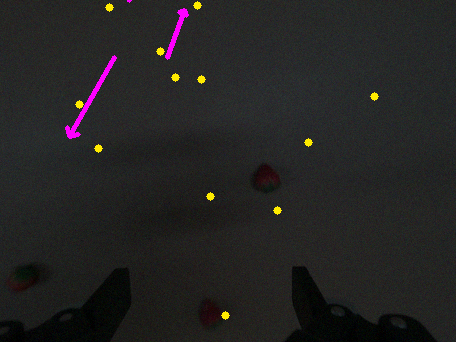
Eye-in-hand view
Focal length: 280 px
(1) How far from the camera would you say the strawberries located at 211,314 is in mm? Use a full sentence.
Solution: The strawberries located at 211,314 have a depth from the camera of 382mm.
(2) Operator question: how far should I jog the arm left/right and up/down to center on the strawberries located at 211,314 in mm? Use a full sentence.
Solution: Aligning the claw with the strawberries located at 211,314 in the tool frame takes 13mm left and 163mm down.
